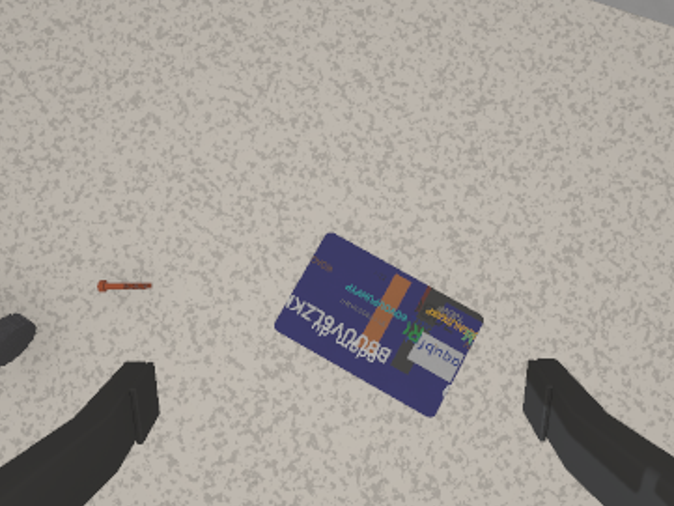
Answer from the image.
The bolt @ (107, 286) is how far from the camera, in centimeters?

25.0 cm

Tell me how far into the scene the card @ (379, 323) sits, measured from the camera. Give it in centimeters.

25.2 cm

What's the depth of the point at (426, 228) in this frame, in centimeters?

25.9 cm

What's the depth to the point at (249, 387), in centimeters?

24.8 cm

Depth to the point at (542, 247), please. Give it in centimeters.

25.8 cm

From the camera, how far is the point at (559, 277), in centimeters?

25.6 cm

